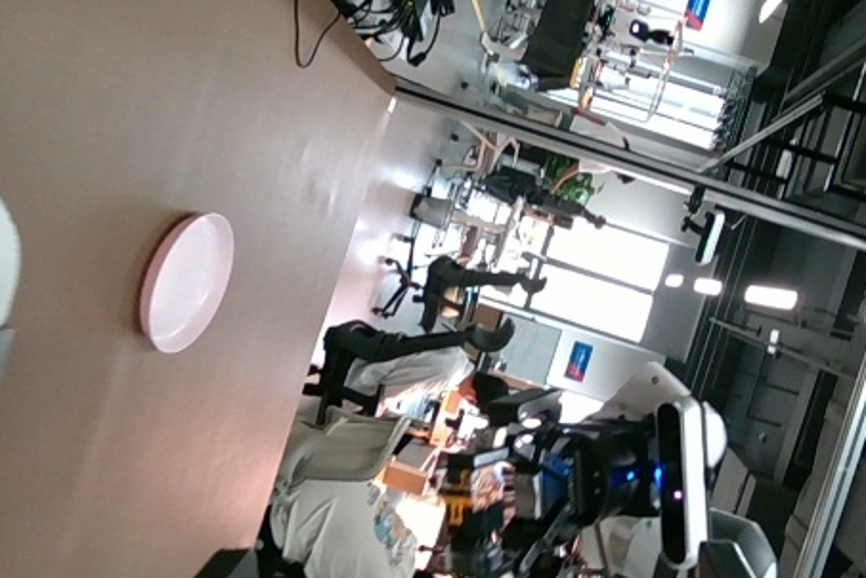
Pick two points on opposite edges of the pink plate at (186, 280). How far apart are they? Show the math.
Real size ≈ 17.6 cm
Opposite edges: (162, 351), (207, 215)
Size in the image = √((207 − 162)² + (351 − 215)²) = 143 px
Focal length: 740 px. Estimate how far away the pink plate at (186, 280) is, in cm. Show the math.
Distance from the camera = focal length × real size / size in the image = 740 × 17.6 / 143 = 91.1 cm
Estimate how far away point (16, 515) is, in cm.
74.4
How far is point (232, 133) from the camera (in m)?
0.946
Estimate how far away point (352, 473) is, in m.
2.411
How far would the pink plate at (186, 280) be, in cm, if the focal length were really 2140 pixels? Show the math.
Distance from the camera = focal length × real size / size in the image = 2140 × 17.6 / 143 = 263.4 cm
